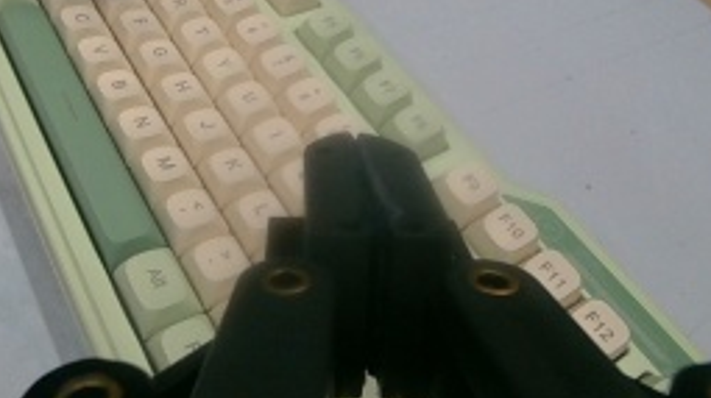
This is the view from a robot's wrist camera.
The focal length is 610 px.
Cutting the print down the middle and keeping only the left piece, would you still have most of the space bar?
Yes.
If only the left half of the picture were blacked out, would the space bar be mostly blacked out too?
Yes.
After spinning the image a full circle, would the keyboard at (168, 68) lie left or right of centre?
Left.
